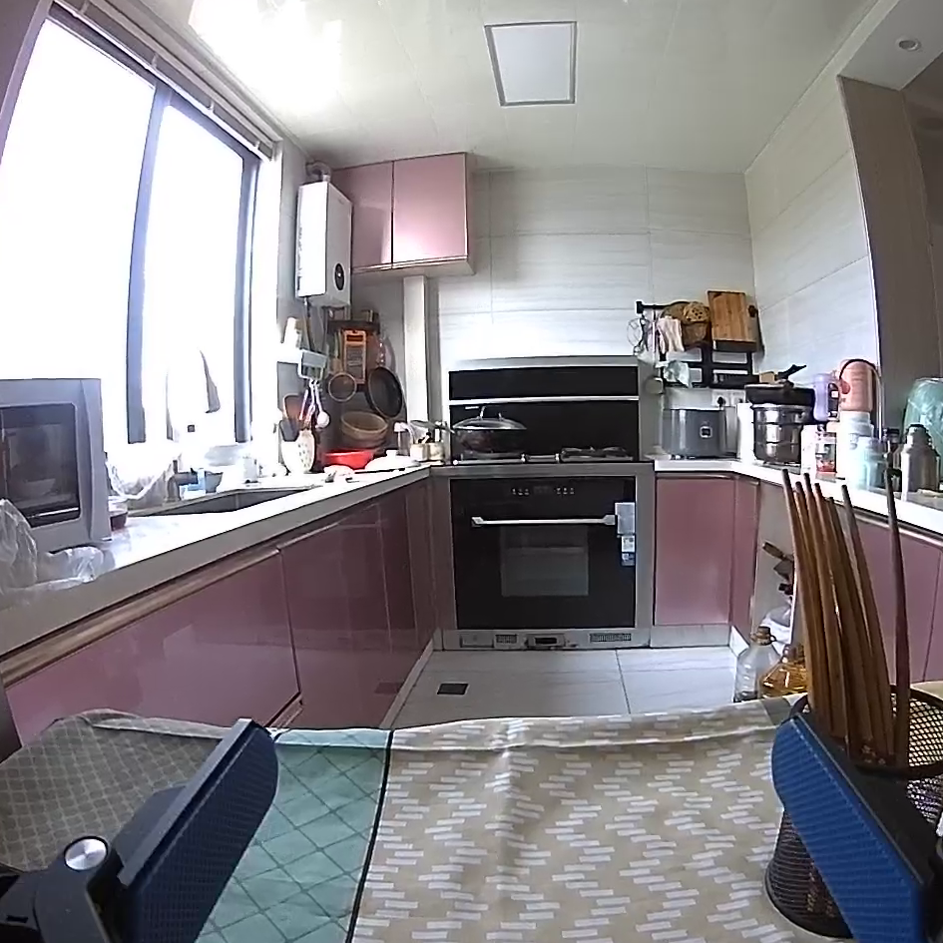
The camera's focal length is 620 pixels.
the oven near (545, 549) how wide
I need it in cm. Roughly 80.9 centimeters.
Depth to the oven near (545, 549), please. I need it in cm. About 251.9 centimeters.
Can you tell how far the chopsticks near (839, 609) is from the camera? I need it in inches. 10.9 inches.
